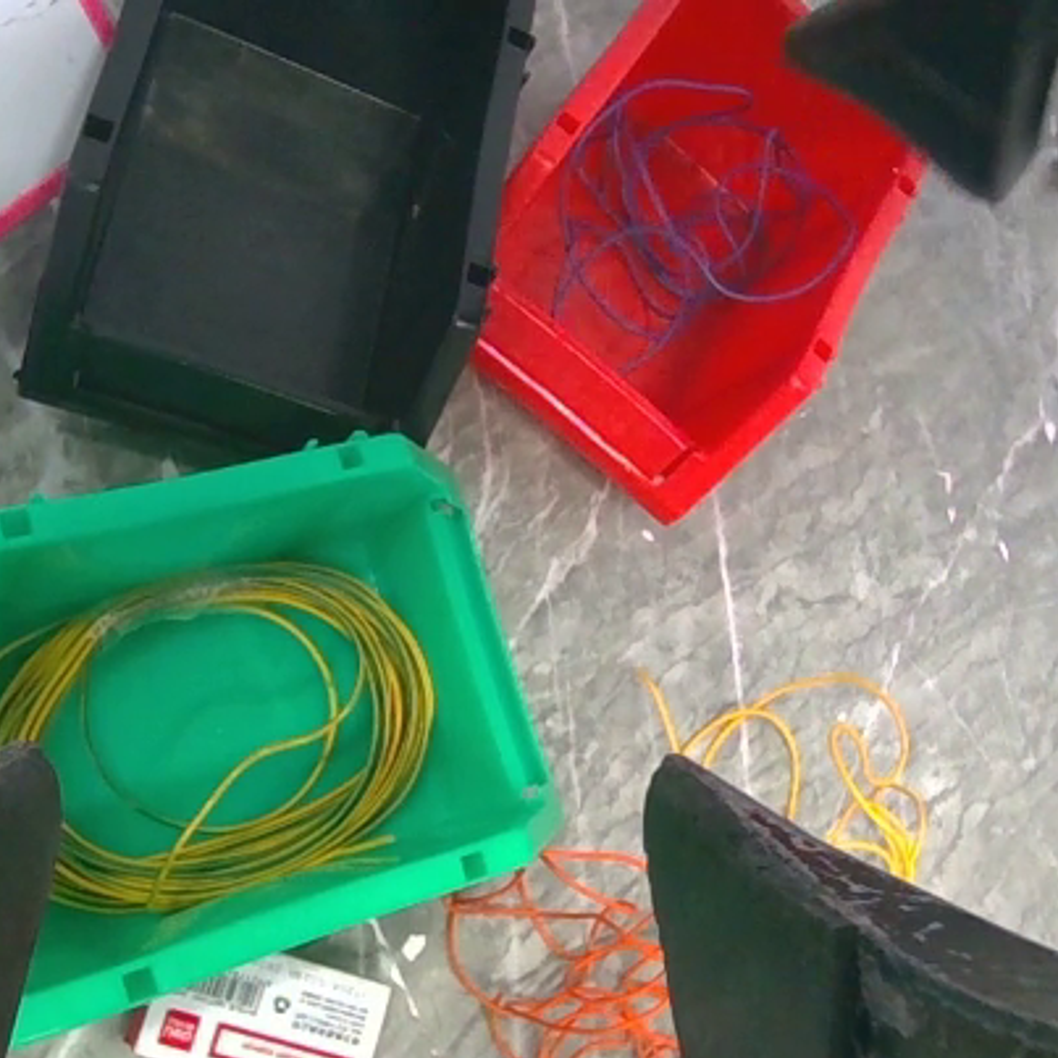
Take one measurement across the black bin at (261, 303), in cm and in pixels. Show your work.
Actual span: about 12.0 cm
Edges: (70, 174), (491, 246)
Apparent span = sqrt((491 - 70)^2 + (246 - 174)^2) = 427 px
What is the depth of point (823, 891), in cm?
9.6
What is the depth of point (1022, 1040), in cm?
6.1
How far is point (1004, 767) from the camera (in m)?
0.475
